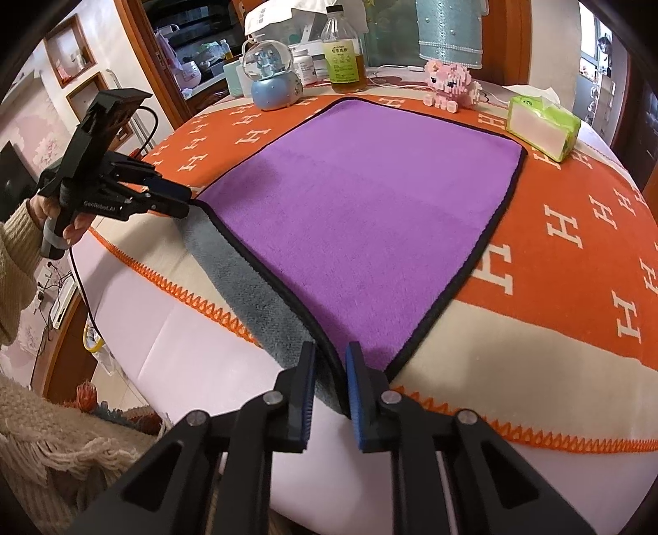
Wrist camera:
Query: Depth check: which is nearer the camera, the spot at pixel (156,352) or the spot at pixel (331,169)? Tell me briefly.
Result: Going with the spot at pixel (156,352).
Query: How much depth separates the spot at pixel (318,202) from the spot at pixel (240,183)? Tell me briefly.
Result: Just about 45 mm.
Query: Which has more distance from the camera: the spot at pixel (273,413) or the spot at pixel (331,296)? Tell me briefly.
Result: The spot at pixel (331,296) is further away.
